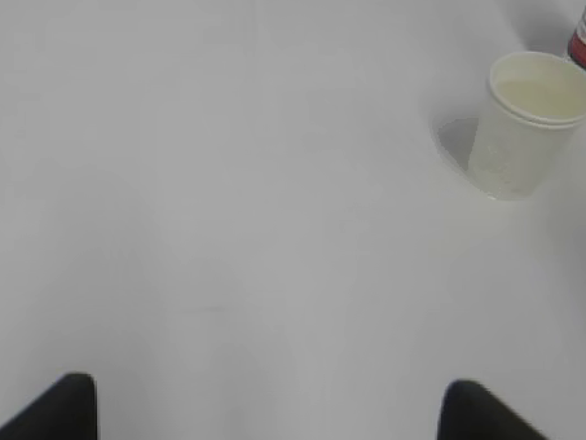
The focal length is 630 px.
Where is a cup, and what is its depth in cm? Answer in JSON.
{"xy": [542, 97], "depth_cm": 41.7}
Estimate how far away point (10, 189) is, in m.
0.460
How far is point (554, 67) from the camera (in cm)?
42.9
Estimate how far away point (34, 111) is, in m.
0.517
